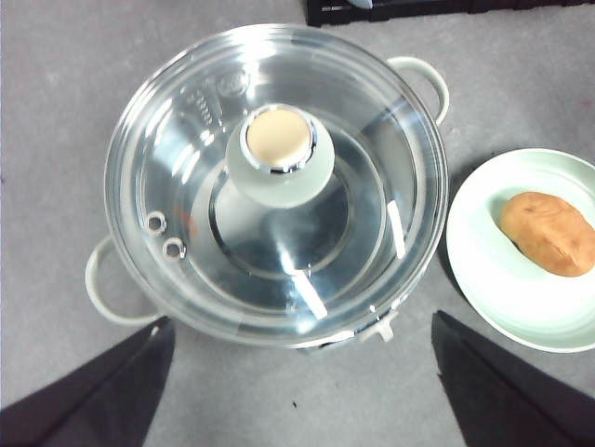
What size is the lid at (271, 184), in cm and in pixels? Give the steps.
Actual span ≈ 24.1 cm
Edge pixels: (125, 111), (426, 262)
Span in the image = √((426 - 125)² + (262 - 111)²) = 337 px
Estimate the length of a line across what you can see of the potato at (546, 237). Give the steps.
Actual span ≈ 6.1 cm
Edge pixels: (528, 256), (575, 209)
Span in the image = √((575 - 528)² + (256 - 209)²) = 66 px
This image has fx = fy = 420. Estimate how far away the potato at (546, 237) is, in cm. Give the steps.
Depth = focal length × actual span / span in the image = 420 × 6.1 / 66 = 38.8 cm
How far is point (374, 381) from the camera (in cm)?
40.5
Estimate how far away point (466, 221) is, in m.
0.448
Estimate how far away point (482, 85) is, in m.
0.489
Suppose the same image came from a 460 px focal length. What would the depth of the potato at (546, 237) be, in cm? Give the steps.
Depth = focal length × actual span / span in the image = 460 × 6.1 / 66 = 42.5 cm
